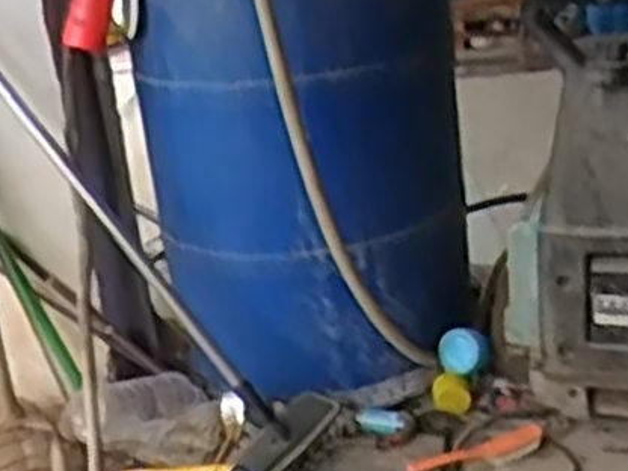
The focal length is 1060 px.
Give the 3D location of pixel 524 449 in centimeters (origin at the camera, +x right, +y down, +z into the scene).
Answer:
(35.4, 35.8, 177.8)

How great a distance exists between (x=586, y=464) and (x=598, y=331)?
231 millimetres

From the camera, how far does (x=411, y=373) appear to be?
6.307 ft

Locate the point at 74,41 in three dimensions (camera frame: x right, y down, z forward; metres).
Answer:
(-0.401, -0.326, 1.791)

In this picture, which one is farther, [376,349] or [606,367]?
[376,349]

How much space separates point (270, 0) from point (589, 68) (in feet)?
1.627

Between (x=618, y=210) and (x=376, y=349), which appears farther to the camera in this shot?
(x=376, y=349)

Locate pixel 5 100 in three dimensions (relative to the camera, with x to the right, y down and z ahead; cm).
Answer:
(-51.0, -22.4, 177.7)

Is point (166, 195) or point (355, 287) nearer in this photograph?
point (355, 287)

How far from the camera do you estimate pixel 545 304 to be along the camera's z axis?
5.480 ft

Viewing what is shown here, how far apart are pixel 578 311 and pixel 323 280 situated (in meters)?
0.426

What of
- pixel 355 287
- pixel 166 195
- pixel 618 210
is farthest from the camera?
pixel 166 195

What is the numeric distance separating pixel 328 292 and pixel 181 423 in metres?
0.339

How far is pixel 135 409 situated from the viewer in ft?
6.329

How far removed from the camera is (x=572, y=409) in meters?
1.765

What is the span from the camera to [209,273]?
6.495ft

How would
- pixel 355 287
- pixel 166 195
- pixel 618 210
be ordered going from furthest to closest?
pixel 166 195
pixel 355 287
pixel 618 210

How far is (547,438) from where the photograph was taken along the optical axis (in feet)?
5.861

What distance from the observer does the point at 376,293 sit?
71.80 inches

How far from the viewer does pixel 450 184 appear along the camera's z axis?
6.529 feet

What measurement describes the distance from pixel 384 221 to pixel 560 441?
0.474 metres

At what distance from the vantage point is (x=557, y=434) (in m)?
1.789

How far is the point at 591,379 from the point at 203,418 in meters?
0.660
